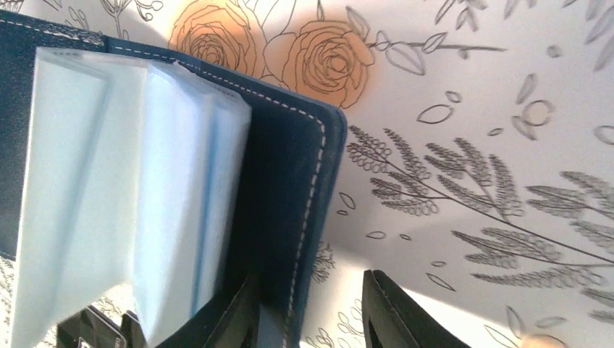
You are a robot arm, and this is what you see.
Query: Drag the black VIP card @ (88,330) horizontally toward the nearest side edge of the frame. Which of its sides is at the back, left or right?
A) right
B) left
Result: A
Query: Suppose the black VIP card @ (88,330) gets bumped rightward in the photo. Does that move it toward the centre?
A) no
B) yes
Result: B
